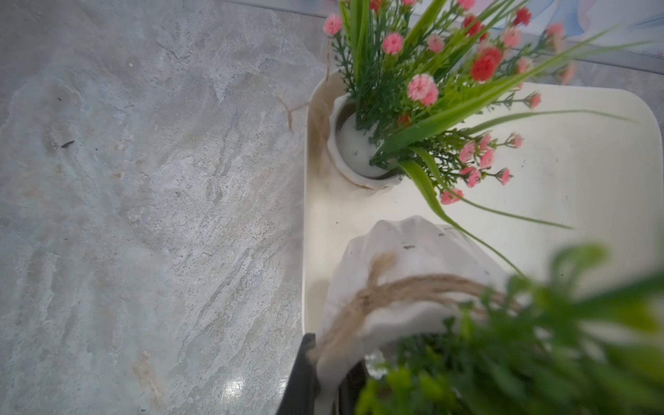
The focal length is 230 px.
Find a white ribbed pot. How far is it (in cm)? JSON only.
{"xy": [351, 149], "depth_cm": 20.6}
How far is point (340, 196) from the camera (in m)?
0.269
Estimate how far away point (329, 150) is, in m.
0.197
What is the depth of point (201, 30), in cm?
26.2
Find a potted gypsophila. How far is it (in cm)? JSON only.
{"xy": [425, 75], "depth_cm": 10.2}
